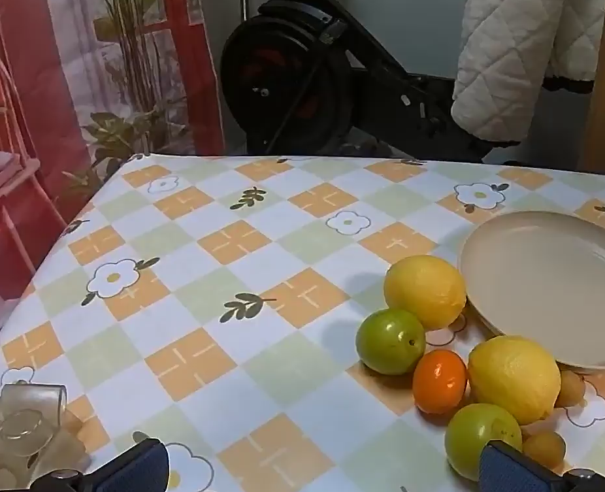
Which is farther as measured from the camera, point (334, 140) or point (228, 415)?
point (334, 140)

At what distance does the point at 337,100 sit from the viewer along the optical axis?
130.4 centimetres

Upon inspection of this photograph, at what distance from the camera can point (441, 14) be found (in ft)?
4.19

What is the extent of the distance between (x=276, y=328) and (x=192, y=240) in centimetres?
15.7

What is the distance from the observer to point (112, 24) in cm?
89.3

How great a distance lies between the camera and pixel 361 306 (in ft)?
1.29

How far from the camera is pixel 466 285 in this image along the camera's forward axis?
0.37m

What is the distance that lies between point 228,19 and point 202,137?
579mm

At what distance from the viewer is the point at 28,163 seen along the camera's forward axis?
84.7 centimetres

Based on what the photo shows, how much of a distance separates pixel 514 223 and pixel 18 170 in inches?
33.80

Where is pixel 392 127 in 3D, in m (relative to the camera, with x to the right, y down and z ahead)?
(0.241, -0.327, 1.295)

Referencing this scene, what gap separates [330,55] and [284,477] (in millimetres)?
1151

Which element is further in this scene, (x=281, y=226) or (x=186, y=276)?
(x=281, y=226)

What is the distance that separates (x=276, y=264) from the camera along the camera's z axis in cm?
44.4

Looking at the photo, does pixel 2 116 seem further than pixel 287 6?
No

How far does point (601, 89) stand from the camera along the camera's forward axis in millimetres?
624

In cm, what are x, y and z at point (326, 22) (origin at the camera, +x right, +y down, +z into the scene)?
(5.6, -58.5, 117.8)

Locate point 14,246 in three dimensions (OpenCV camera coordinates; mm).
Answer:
(-577, -22, 863)

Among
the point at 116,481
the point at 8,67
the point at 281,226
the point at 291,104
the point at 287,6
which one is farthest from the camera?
the point at 291,104

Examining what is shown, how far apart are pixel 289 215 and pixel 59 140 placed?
2.103 feet

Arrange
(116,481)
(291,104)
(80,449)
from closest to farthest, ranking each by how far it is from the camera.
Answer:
(116,481), (80,449), (291,104)

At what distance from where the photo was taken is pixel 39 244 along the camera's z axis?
3.002ft

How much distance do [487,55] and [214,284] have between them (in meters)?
0.68
